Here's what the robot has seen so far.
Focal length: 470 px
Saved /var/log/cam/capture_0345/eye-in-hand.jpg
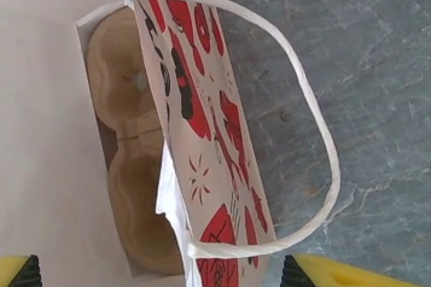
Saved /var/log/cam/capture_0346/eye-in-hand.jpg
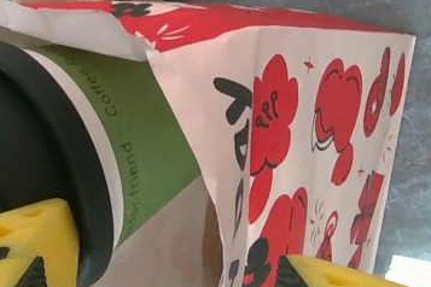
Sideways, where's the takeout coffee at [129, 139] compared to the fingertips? 0.009 metres to the left
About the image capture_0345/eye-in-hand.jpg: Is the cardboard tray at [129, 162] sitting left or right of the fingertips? Left
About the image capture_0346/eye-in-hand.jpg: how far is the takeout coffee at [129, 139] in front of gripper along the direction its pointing Approx. 0.054 metres
